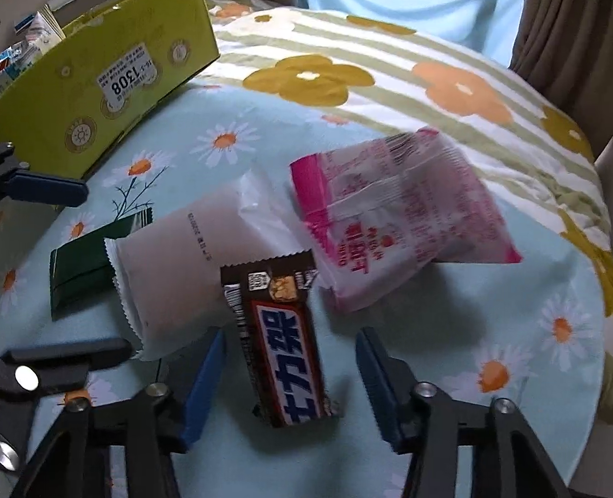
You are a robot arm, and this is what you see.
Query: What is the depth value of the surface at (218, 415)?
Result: 0.116 m
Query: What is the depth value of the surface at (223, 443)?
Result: 0.110 m
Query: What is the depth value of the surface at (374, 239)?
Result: 0.137 m
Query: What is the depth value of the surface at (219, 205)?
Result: 0.133 m
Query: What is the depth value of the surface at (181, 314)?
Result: 0.117 m
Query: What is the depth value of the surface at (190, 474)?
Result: 0.100 m
